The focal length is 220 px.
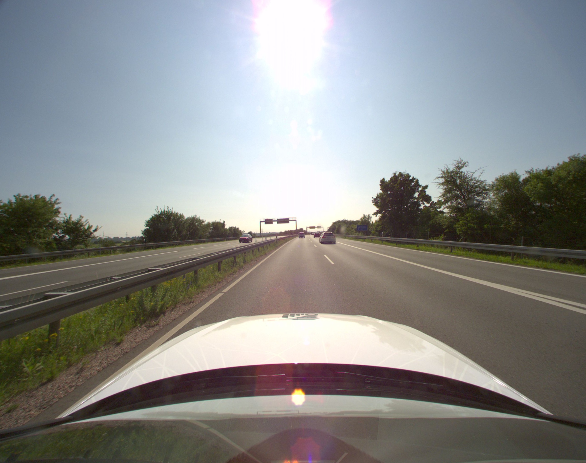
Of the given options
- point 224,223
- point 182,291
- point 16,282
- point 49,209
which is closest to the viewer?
point 182,291

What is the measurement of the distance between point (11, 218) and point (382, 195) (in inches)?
1404

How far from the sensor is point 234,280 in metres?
6.94

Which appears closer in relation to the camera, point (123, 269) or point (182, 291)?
point (182, 291)

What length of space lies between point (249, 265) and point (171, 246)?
80.4ft

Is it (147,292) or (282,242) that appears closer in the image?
(147,292)

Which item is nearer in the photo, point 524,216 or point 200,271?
point 200,271

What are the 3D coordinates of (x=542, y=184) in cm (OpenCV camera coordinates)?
(1205, -223, 1078)

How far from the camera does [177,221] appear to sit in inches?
1518

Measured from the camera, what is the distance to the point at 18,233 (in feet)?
58.0

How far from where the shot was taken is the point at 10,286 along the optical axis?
7.92 m

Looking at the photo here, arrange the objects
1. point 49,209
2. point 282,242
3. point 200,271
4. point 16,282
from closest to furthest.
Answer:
point 200,271, point 16,282, point 49,209, point 282,242

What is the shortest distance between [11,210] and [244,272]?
75.4 feet

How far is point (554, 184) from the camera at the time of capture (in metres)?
10.6

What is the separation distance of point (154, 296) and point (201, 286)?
6.21ft

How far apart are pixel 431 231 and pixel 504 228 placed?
23.4 ft

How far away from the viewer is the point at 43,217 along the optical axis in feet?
61.4

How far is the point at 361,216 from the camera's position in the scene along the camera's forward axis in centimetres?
4565

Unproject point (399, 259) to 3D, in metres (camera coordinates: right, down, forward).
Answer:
(5.27, 1.50, 11.29)

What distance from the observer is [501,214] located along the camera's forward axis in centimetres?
1564

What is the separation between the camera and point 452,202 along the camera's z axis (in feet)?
60.6

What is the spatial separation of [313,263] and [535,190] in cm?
1174

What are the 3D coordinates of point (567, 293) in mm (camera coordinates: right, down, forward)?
(6396, 1475, 5193)
